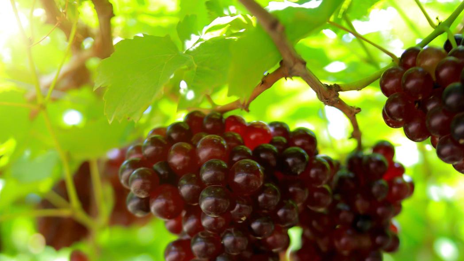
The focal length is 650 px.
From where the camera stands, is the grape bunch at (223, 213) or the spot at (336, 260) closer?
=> the grape bunch at (223, 213)
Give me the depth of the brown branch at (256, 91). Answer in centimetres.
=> 38.5 centimetres
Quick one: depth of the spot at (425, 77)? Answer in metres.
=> 0.342 metres
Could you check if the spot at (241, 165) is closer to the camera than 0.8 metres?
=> yes
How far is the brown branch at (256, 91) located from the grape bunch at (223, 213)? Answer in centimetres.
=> 7.8 centimetres
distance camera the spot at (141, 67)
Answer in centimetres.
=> 38.6 centimetres
